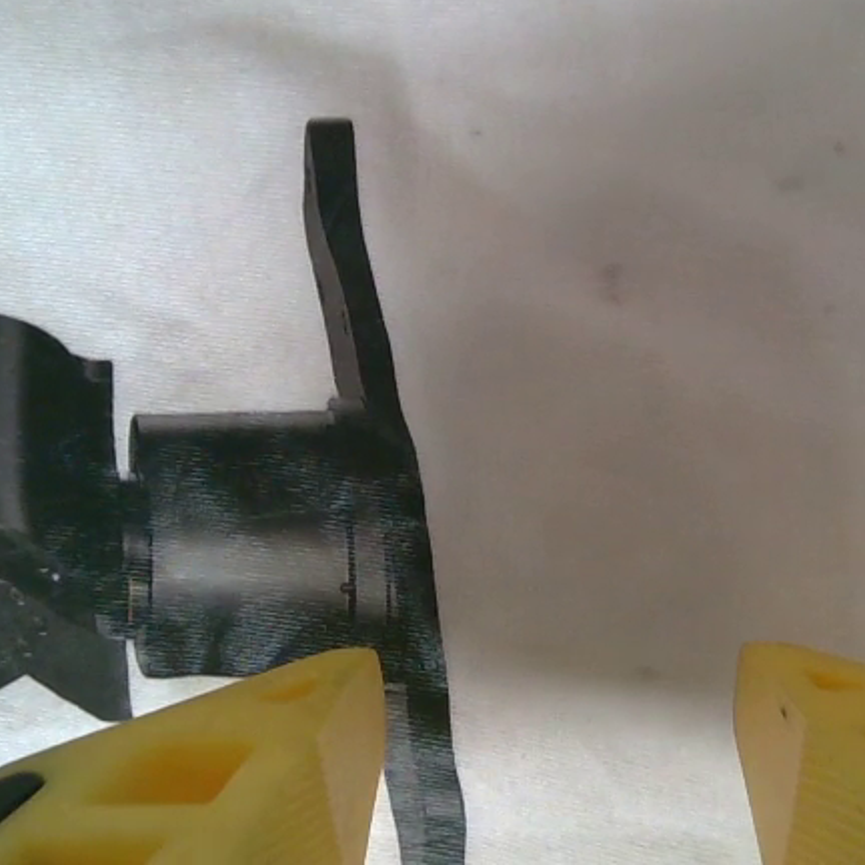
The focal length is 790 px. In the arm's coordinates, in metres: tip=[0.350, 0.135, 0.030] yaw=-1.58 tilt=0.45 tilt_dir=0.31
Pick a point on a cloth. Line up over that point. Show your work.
Cloth: pixel (773, 209)
Spot straight below the gripper: (577, 634)
Offset right in the picture ≈ 0.027 m
Offset up in the picture ≈ 0.058 m
Picture right, in the arm's axes = (cos(yaw), sin(yaw)) = (cos(-1.58), sin(-1.58)) = (-0.009, -1.000)
Picture up, in the arm's axes = (-sin(yaw), cos(yaw)) = (1.000, -0.009)
Move = offset right * picture right + offset up * picture up = 0.027 * (-0.009, -1.000) + 0.058 * (1.000, -0.009) = (0.058, -0.028) m
Goal = tip + move = (0.350, 0.135) + (0.058, -0.028) = (0.408, 0.107) m
Distance to move = sqrt(0.058^2 + (-0.028)^2) = 0.064 m
Already lined up (within 0.02 m)? 0.064 >= 0.02, so no
